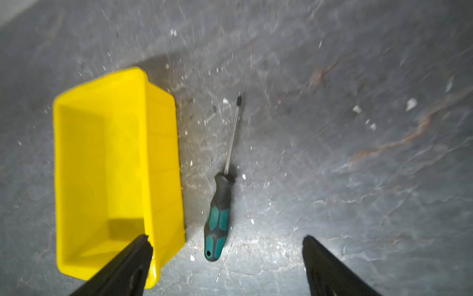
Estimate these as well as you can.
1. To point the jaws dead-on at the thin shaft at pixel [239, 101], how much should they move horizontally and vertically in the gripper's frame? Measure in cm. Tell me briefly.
It's 0.9cm right and 4.0cm up.
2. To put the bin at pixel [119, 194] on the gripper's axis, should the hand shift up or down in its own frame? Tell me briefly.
Move down.
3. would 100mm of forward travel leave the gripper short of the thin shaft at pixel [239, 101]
Yep
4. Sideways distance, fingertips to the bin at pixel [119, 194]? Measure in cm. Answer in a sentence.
To be in line with the bin at pixel [119, 194], the fingertips should slide 20.3cm left.
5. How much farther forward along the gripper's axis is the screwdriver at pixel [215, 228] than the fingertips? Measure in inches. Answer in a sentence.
Along the tool axis, the screwdriver at pixel [215, 228] sits beyond the tool tip by 3.3in.
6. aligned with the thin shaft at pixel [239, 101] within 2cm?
Nope
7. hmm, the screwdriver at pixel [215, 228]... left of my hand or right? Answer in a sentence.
Aligning the TCP with the screwdriver at pixel [215, 228] requires a shift to the left.
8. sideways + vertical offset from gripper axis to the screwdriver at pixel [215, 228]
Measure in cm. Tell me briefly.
Shift 2.0cm left and 9.2cm down.
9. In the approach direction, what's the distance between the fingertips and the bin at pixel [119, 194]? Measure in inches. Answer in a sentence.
The approach-axis offset between the TCP and the bin at pixel [119, 194] is 6.6in.
